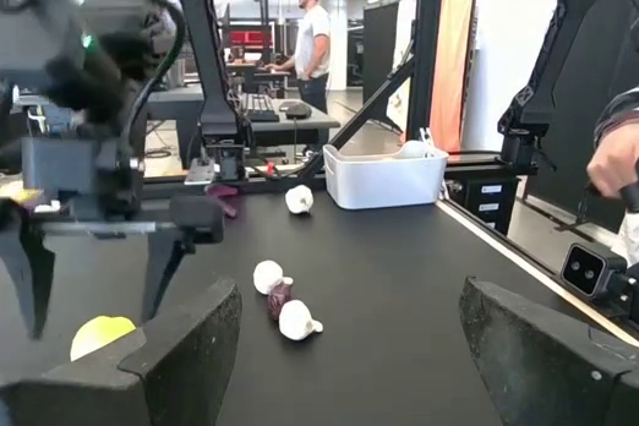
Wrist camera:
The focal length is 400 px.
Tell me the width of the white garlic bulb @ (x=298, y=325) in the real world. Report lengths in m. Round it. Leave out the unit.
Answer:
0.03
